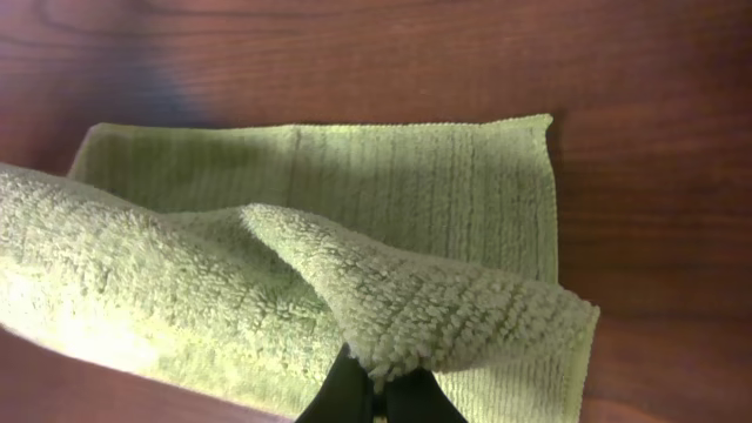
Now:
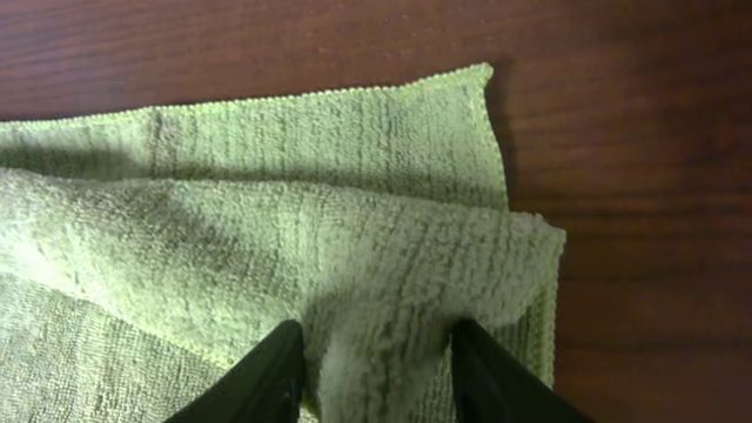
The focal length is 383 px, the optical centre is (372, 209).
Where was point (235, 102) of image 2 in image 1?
[357, 126]
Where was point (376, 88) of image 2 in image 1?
[464, 124]
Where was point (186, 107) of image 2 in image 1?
[318, 127]
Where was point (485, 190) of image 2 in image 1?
[540, 201]
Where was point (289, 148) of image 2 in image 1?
[397, 162]
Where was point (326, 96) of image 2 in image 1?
[426, 127]
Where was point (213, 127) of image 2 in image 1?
[339, 143]
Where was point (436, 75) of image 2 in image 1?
[510, 119]
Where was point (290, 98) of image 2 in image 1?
[399, 126]
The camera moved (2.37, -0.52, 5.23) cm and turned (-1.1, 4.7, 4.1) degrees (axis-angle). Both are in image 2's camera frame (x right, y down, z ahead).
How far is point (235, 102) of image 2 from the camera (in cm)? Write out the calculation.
In image 1: (357, 126)
Lens distortion: small
Corrected for the turn = (357, 126) rotated by (1.1, -4.7, -4.1) degrees = (319, 120)
Disparity in x = 319 - 235 = 84 px
Pixels from centre = 319 - 372 = -53 px
Depth = (focal length × move right - pixels from centre × move ahead) / disparity = (383 × 2.37 - (-53) × 5.23) / 84 = (907.71 - (-277.19)) / 84 = 1184.9 / 84 = 14.1 cm
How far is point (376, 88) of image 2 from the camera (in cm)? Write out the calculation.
In image 1: (464, 124)
Lens distortion: small
Corrected for the turn = (464, 124) rotated by (1.1, -4.7, -4.1) degrees = (425, 112)
Disparity in x = 425 - 376 = 49 px
Pixels from centre = 425 - 372 = 53 px
Depth = (focal length × move right - pixels from centre × move ahead) / disparity = (383 × 2.37 - 53 × 5.23) / 49 = (907.71 - 277.19) / 49 = 630.52 / 49 = 12.9 cm
